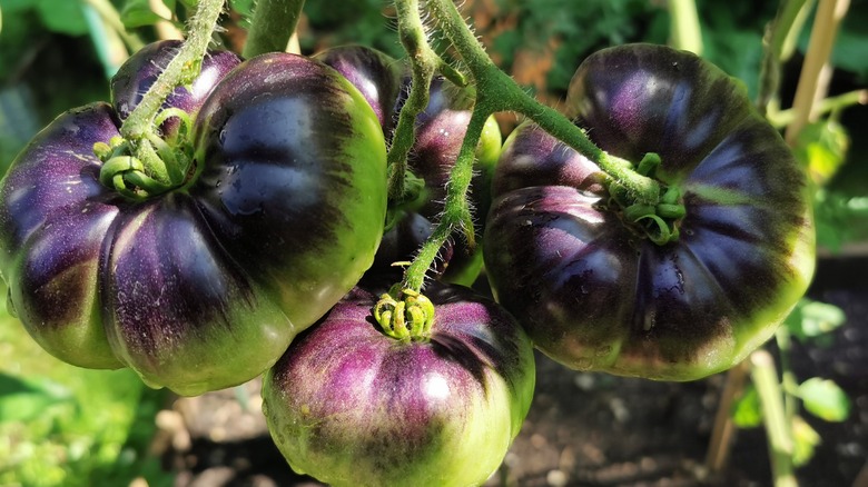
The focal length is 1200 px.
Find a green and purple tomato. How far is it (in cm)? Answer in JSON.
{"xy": [614, 258], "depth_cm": 32.8}
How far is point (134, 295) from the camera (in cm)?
28.4
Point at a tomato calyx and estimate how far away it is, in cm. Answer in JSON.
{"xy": [147, 160], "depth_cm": 28.5}
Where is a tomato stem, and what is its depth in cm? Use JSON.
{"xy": [454, 202], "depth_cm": 31.6}
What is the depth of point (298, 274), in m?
0.285
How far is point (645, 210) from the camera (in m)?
0.329
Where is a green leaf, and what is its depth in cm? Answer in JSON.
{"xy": [822, 149], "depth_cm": 52.6}
